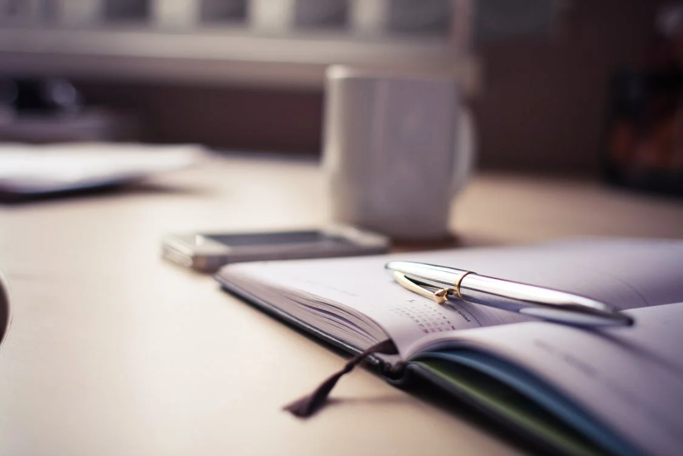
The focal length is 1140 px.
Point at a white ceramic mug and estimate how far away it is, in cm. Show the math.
Location: (395, 150)
Opposite edges: (376, 73), (417, 239)
Size in pixels = sqrt((417 - 376)**2 + (239 - 73)**2) = 171 px
Actual size ~ 11.2 cm
Depth = focal length * actual size / size in pixels = 1140 * 11.2 / 171 = 74.7 cm
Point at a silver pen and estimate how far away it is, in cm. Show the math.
Location: (503, 294)
Opposite edges: (387, 269), (632, 320)
Size in pixels = sqrt((632 - 387)**2 + (320 - 269)**2) = 250 px
Actual size ~ 10.6 cm
Depth = focal length * actual size / size in pixels = 1140 * 10.6 / 250 = 48.3 cm
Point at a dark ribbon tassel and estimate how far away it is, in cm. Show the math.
Location: (330, 382)
Opposite edges: (293, 414), (390, 340)
Size in pixels = sqrt((390 - 293)**2 + (414 - 340)**2) = 122 px
Actual size ~ 4.8 cm
Depth = focal length * actual size / size in pixels = 1140 * 4.8 / 122 = 44.9 cm
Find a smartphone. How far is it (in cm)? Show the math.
Location: (268, 247)
Opposite edges: (162, 251), (389, 240)
Size in pixels = sqrt((389 - 162)**2 + (251 - 240)**2) = 227 px
Actual size ~ 13.1 cm
Depth = focal length * actual size / size in pixels = 1140 * 13.1 / 227 = 65.8 cm
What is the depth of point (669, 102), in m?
1.083
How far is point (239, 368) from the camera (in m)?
0.479
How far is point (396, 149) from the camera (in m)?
0.739
